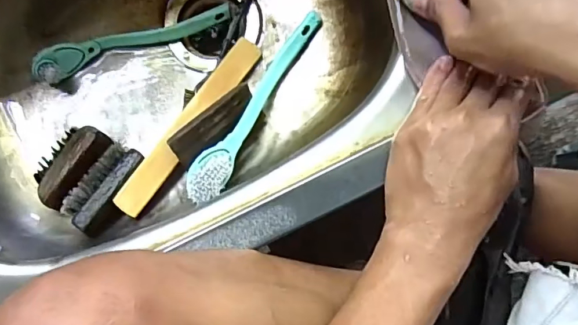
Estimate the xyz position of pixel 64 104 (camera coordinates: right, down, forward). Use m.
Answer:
(-0.264, -0.068, 0.497)

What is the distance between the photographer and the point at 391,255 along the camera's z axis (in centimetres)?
31.6

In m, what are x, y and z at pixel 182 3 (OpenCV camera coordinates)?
(-0.126, -0.185, 0.515)

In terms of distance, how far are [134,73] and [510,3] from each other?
374mm

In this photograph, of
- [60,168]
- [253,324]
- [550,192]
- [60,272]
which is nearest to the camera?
[60,272]

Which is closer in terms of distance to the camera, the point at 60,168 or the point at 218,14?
the point at 60,168

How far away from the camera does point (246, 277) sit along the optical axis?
0.31m

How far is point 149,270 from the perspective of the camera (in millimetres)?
256

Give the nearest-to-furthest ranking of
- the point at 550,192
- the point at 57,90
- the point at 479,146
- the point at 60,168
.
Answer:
1. the point at 479,146
2. the point at 60,168
3. the point at 57,90
4. the point at 550,192

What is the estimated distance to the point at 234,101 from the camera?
46.4 cm

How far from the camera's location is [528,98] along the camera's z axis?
1.145ft

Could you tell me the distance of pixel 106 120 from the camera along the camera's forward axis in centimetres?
49.6

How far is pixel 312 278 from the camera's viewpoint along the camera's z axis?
36.7cm

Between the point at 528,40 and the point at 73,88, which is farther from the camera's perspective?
the point at 73,88

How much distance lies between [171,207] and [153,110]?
11.7 cm

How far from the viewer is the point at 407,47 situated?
0.38m

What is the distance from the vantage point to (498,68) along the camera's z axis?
11.92 inches

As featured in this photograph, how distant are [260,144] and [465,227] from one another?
24.4cm

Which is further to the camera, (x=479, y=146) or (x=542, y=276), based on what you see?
(x=542, y=276)

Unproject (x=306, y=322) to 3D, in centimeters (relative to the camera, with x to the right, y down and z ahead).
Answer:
(1.1, 11.3, 31.4)

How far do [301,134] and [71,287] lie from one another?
304 mm

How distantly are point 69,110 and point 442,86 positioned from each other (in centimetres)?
39.5

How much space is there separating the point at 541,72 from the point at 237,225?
0.22 m
